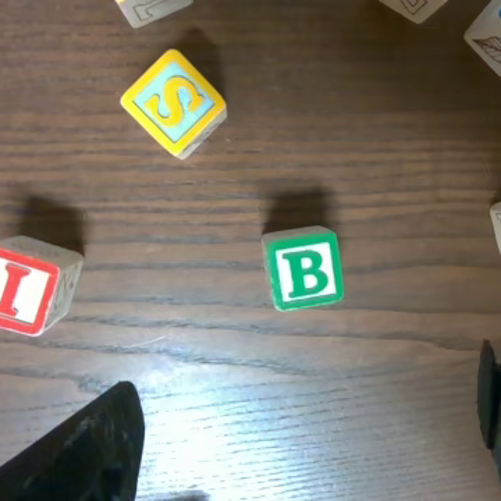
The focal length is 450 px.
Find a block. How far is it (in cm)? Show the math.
Position in the image: (173, 102)
Edge pixels: (145, 73), (207, 135)
Span in the image = sqrt((207 - 145)**2 + (135 - 73)**2) = 88 px
Actual span ~ 3.2 cm
Distance = focal length * actual span / span in the image = 450 * 3.2 / 88 = 16.4 cm
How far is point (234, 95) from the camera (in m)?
0.20
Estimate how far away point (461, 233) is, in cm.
22.9
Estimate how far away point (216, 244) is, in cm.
21.3
